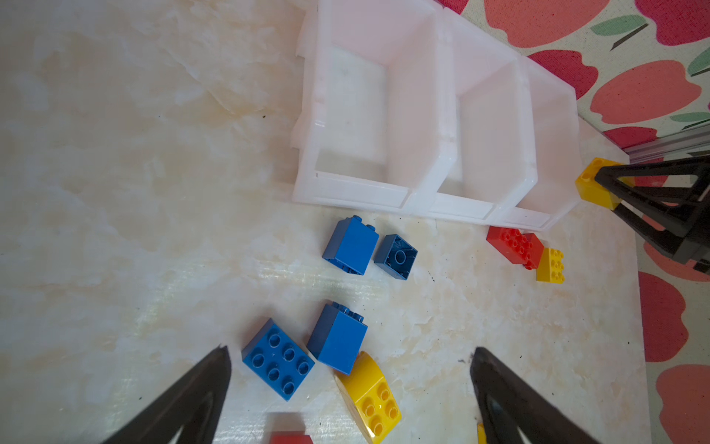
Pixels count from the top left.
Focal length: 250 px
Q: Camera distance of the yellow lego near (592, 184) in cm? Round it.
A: approximately 22 cm
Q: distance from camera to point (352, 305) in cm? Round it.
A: approximately 24 cm
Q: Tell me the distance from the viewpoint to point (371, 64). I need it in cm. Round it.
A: approximately 28 cm
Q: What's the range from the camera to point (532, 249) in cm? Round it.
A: approximately 35 cm
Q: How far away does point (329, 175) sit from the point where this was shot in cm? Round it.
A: approximately 20 cm
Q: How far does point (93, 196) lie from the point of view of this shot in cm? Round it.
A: approximately 17 cm
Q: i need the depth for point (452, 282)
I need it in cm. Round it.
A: approximately 30 cm
